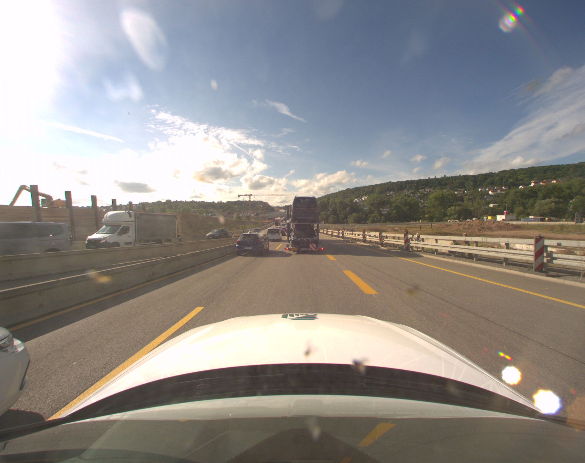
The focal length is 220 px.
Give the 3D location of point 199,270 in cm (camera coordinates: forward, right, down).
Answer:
(872, -386, 157)

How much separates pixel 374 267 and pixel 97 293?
8747 millimetres

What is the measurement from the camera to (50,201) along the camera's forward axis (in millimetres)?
49212

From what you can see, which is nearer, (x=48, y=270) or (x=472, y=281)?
(x=472, y=281)

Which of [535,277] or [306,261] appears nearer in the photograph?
[535,277]

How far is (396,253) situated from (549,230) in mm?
87127

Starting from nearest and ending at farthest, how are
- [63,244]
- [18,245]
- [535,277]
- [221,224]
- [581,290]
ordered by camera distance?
[581,290]
[535,277]
[18,245]
[63,244]
[221,224]

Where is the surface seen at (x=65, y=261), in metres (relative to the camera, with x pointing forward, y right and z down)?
(8.38, -8.86, 1.17)

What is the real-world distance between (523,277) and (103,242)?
2413 cm

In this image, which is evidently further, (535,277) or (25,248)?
(25,248)

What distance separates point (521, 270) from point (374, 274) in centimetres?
480

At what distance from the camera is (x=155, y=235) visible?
67.2 ft

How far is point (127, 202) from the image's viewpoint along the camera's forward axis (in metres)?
33.5

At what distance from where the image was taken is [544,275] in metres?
6.61

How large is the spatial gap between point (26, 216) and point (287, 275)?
27910 millimetres

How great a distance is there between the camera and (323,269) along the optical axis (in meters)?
8.46

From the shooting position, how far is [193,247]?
1604 centimetres

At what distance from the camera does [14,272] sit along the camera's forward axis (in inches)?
278

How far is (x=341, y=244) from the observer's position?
2322 centimetres

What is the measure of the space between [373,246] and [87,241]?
1973cm

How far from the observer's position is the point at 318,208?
690 inches

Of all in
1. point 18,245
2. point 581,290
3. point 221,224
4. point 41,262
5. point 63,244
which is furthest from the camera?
point 221,224

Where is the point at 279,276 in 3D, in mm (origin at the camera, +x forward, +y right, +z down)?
(7362, -574, 1536)
